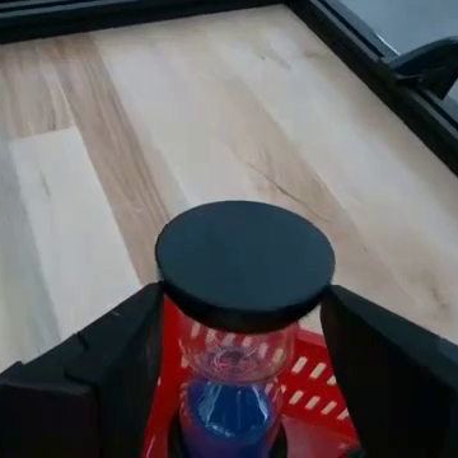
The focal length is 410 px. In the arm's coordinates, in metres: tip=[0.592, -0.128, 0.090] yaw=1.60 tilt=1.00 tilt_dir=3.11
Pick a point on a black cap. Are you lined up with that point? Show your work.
Black cap: pixel (242, 258)
Going straight down, the gripper lands at: (245, 300)
Gap right in the picture ~ -0.002 m
Gap up in the picture ~ 0.006 m
Picture right, in the arm's axes = (cos(yaw), sin(yaw)) = (cos(1.60), sin(1.60)) = (-0.029, 1.000)
Picture up, in the arm's axes = (-sin(yaw), cos(yaw)) = (-1.000, -0.029)
Move = gap right * picture right + gap up * picture up = -0.002 * (-0.029, 1.000) + 0.006 * (-1.000, -0.029) = (-0.006, -0.002) m
Goal = tip + move = (0.592, -0.128) + (-0.006, -0.002) = (0.586, -0.130) m
Distance to move = sqrt((-0.006)**2 + (-0.002)**2) = 0.006 m
Lined up (within 0.02 m)? 0.006 < 0.02, so yes
